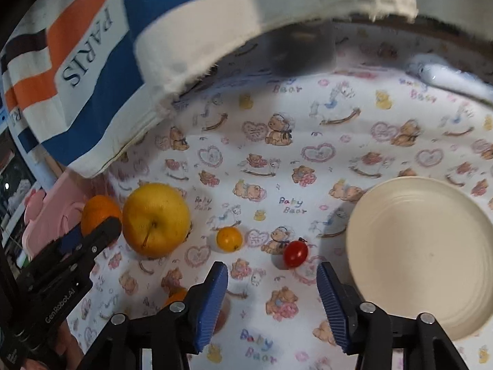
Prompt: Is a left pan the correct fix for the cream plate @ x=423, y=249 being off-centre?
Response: no

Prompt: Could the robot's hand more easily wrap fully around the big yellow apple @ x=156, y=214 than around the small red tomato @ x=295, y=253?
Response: no

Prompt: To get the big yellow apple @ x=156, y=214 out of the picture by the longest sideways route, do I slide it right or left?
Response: right

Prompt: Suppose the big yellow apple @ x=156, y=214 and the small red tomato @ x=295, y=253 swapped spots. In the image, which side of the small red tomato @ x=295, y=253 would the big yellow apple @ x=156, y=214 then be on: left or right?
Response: right

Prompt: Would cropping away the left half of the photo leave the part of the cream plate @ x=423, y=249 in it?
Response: yes

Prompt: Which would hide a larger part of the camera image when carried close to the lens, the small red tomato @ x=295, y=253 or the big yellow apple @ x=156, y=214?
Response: the big yellow apple

